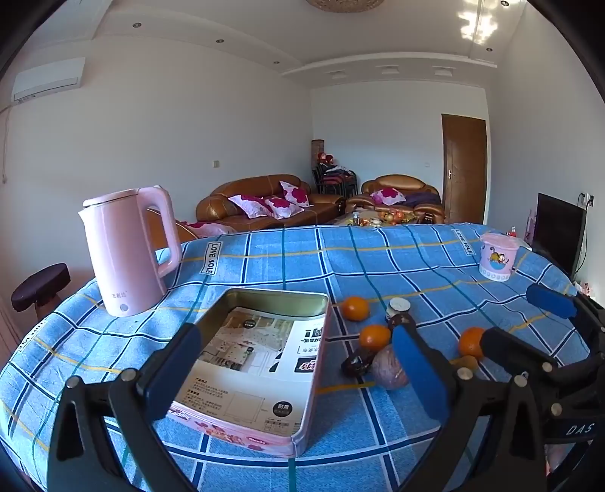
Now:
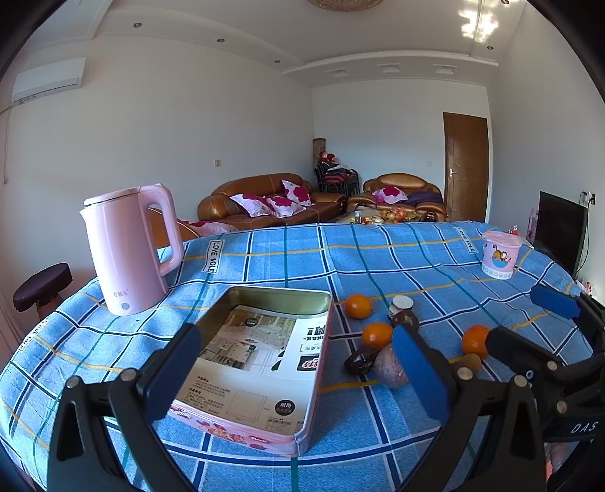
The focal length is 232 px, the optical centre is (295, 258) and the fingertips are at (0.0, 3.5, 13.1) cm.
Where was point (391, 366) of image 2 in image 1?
[388, 368]
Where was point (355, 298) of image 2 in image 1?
[352, 300]
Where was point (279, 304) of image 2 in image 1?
[277, 306]
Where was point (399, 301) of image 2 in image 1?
[396, 303]
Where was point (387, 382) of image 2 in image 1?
[384, 384]
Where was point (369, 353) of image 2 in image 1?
[366, 355]
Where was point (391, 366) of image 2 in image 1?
[388, 368]
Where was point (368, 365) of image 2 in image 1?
[365, 367]
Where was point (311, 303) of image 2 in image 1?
[309, 305]
